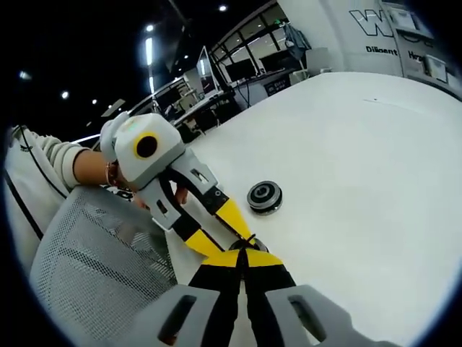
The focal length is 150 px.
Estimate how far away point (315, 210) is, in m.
0.151
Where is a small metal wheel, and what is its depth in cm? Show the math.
Pixel: (265, 194)
Endpoints: (250, 207), (279, 188)
Span in the image = √((279 − 250)² + (207 − 188)²) = 35 px
Physical span ≈ 4.1 cm
Distance = focal length × physical span ÷ span in the image = 150 × 4.1 ÷ 35 = 17.6 cm
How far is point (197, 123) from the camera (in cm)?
353.4
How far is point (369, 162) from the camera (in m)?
0.153
